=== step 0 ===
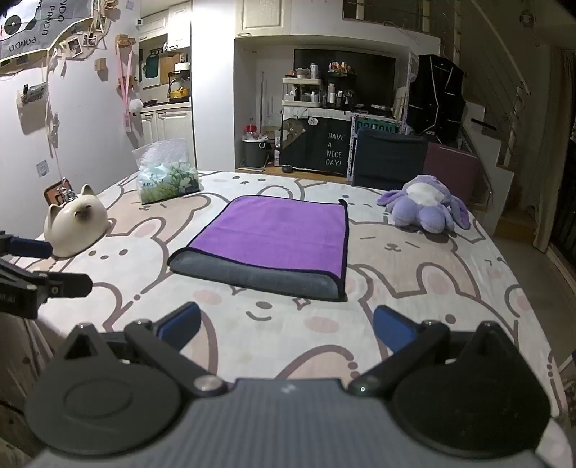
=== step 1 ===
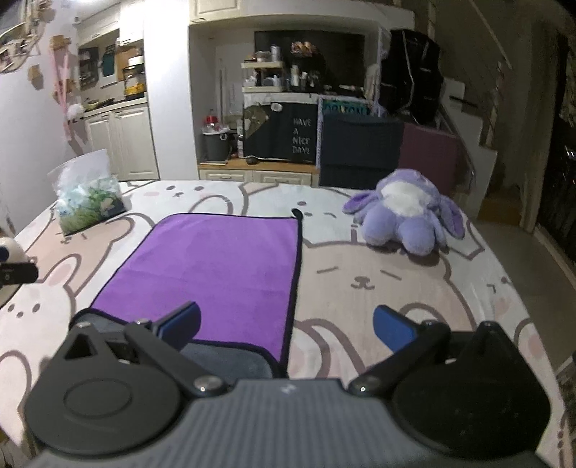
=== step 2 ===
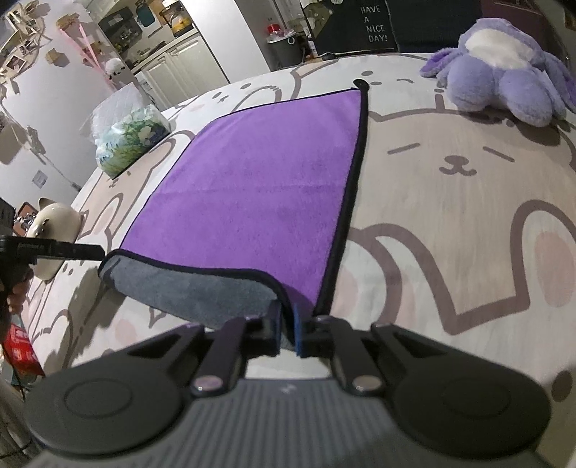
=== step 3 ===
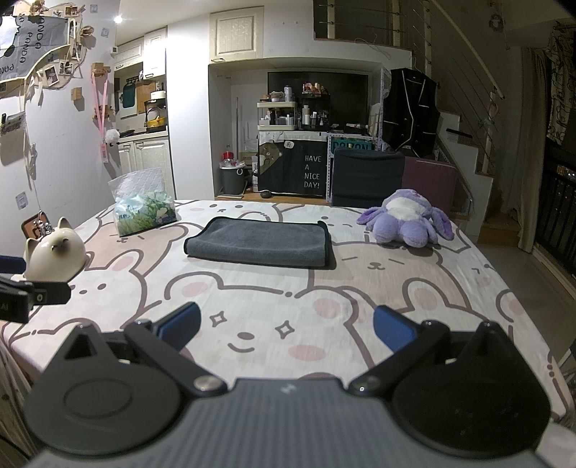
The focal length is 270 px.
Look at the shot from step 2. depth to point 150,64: 77 in
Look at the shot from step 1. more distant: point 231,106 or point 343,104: point 231,106
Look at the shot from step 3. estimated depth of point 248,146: 103 in
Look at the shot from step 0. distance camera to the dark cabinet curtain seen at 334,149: 86 in
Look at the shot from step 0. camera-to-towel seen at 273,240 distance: 21 in
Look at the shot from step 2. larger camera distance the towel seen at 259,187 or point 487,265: the towel seen at 259,187
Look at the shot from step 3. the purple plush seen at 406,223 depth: 22 in
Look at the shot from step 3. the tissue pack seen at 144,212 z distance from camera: 25 in
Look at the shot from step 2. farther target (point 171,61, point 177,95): point 177,95
